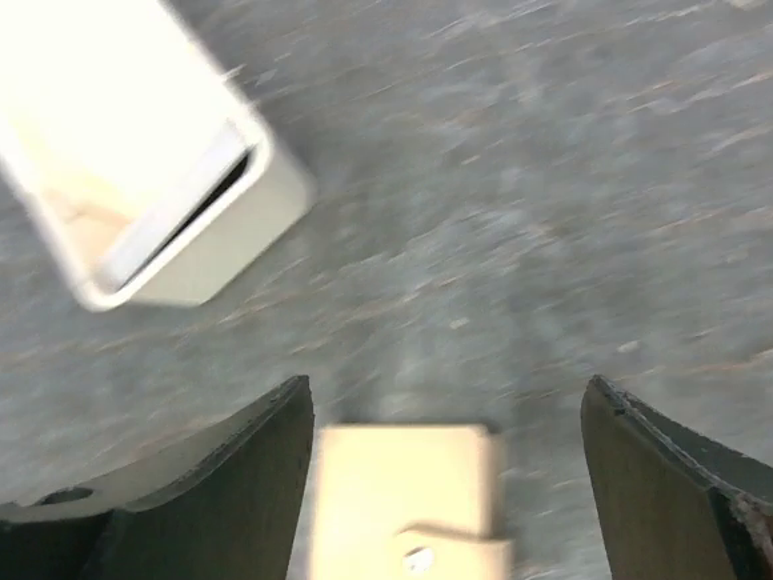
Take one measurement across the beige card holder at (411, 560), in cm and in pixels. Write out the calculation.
Actual size ≈ 7.5 cm
Edges: (313, 532), (492, 532)
Size in pixels = 492 - 313 = 179 px
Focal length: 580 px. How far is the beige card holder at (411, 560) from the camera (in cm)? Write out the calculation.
Distance from the camera = focal length × actual size / size in pixels = 580 × 7.5 / 179 = 24.3 cm
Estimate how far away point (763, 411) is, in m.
0.22
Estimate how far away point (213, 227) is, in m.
0.23
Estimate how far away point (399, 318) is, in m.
0.26
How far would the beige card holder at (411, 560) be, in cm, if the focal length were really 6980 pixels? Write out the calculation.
Distance from the camera = focal length × actual size / size in pixels = 6980 × 7.5 / 179 = 292.5 cm
